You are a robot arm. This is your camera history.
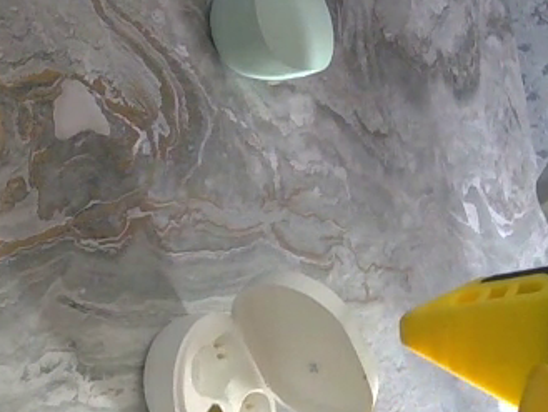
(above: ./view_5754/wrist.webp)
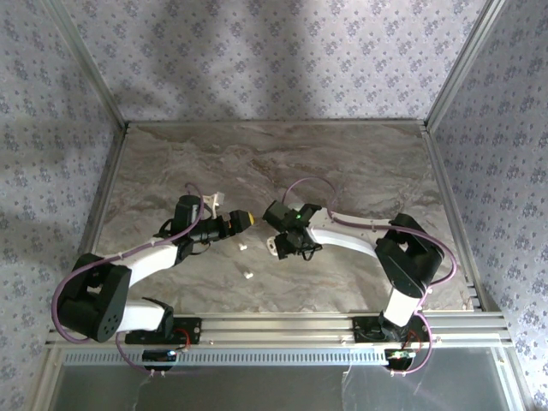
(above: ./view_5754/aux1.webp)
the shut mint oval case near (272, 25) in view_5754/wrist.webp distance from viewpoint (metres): 0.236
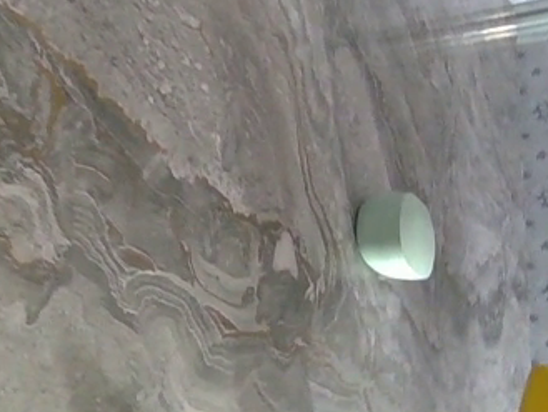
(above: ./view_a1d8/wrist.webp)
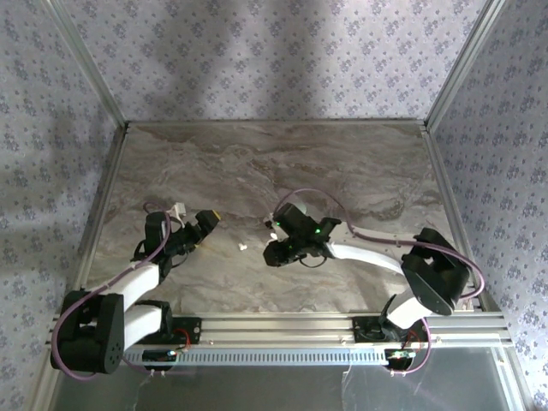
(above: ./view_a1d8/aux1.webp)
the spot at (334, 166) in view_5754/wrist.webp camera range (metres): 0.318
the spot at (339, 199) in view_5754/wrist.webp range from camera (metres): 0.320
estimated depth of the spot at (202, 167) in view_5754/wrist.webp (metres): 0.233
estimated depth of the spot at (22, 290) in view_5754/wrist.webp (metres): 0.165
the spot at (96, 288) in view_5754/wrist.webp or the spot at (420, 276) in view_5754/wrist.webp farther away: spot at (420, 276) in view_5754/wrist.webp
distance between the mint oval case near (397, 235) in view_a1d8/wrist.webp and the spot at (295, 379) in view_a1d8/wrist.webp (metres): 0.092
